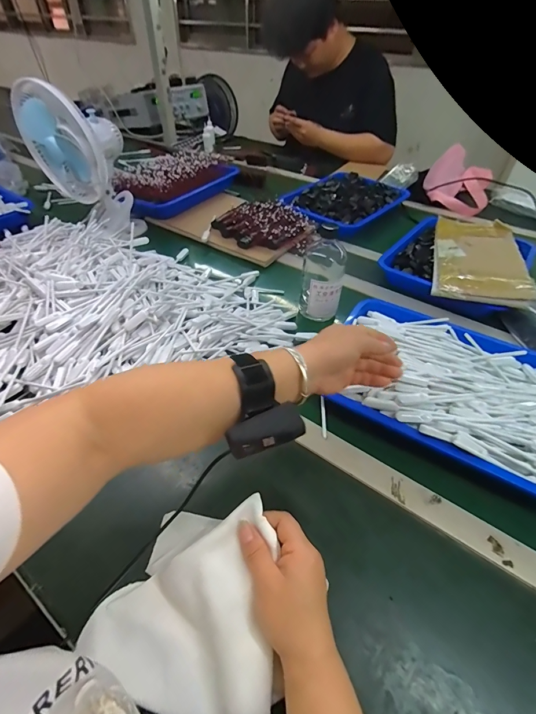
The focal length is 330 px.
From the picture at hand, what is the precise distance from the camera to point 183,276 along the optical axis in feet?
2.370

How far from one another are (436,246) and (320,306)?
334mm

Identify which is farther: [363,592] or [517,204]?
[517,204]

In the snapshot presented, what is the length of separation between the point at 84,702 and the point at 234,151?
176.0 cm

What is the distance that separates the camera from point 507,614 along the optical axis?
0.327 metres

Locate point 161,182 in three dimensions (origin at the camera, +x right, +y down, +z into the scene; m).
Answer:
(-0.293, -0.479, 0.916)

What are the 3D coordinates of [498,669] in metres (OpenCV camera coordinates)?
(0.207, 0.280, 0.300)

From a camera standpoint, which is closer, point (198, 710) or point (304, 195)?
point (198, 710)

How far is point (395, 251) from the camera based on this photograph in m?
0.764

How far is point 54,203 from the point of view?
1.023 m

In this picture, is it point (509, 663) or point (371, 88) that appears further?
point (371, 88)

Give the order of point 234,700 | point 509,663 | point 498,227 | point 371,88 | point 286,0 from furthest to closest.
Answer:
point 371,88 → point 286,0 → point 498,227 → point 509,663 → point 234,700

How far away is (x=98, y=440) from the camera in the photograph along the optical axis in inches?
10.22

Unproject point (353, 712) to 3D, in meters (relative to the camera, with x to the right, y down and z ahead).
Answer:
(0.061, 0.256, 0.240)

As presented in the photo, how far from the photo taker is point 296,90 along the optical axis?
1.524 meters

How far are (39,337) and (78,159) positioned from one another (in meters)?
0.410

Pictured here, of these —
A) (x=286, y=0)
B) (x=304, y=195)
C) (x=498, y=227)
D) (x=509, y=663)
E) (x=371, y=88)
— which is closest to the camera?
(x=509, y=663)

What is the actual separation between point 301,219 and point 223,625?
0.841 meters

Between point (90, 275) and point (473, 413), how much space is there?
2.257ft

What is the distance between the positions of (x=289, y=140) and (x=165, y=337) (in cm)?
134.2

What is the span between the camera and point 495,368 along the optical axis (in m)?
0.520

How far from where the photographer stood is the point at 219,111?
1941 mm

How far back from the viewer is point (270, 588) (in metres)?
0.281
